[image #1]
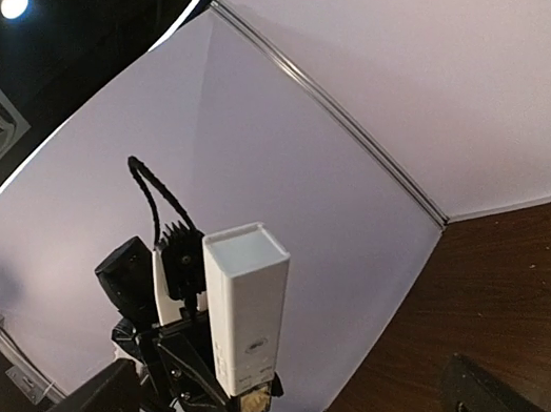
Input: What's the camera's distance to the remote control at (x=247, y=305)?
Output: 5.6in
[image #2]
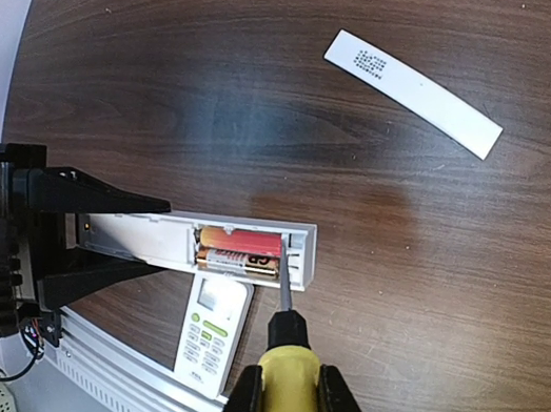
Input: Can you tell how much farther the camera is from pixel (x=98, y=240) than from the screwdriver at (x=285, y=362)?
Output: 4.1in
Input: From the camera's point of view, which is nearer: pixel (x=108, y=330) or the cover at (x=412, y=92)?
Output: The cover at (x=412, y=92)
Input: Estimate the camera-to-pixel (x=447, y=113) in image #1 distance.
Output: 28.4in
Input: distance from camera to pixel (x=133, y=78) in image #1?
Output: 32.2in
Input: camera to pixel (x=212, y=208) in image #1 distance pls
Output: 32.7in
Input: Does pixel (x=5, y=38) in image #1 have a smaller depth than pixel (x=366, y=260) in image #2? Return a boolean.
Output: False
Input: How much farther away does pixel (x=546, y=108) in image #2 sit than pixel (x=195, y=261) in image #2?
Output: 1.2in
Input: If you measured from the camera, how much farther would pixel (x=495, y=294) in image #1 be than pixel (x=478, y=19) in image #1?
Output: 4.1in
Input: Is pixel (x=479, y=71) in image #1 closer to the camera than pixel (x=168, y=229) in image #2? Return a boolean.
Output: False
